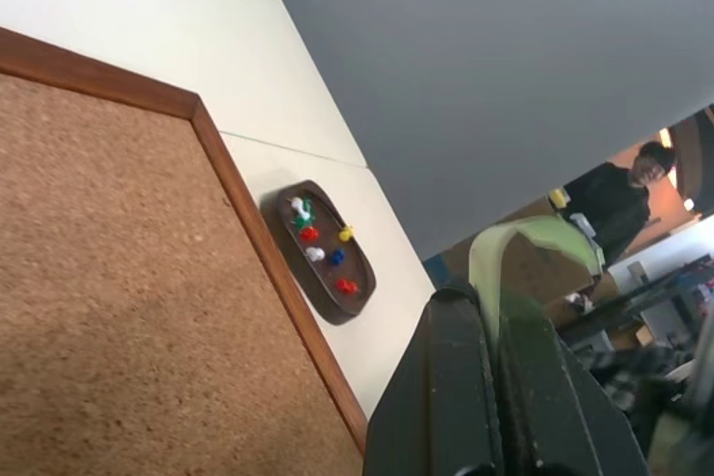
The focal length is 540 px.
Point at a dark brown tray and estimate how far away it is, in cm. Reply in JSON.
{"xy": [352, 312], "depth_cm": 32.7}
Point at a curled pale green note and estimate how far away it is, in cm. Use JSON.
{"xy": [487, 267], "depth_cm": 9.2}
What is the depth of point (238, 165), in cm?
31.3
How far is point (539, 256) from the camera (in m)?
0.108
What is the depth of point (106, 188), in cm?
18.5
